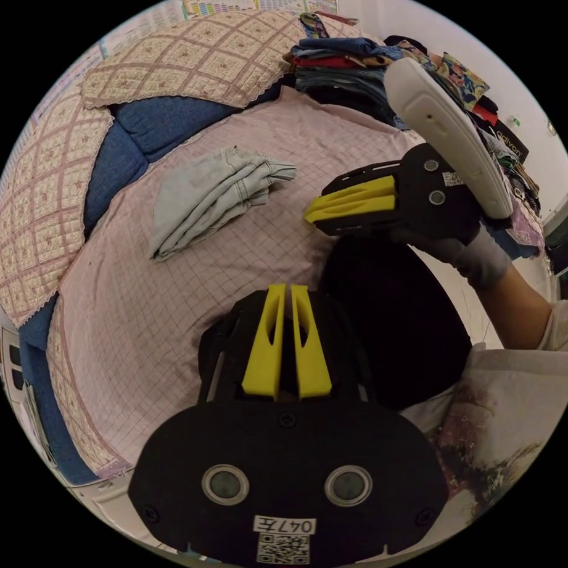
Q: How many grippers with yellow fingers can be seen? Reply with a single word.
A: Two
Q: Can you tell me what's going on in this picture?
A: A fisheye view shows two black grippers with yellow fingers, one held by a person's gloved hand, over a pink checked cover with a pale denim garment lying on it and a pile of folded clothes nearby.
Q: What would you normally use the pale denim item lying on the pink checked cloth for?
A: It is normally worn as clothing.
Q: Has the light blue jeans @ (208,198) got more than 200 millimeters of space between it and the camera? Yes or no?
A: yes
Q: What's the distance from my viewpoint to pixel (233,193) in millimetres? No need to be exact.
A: 313 millimeters
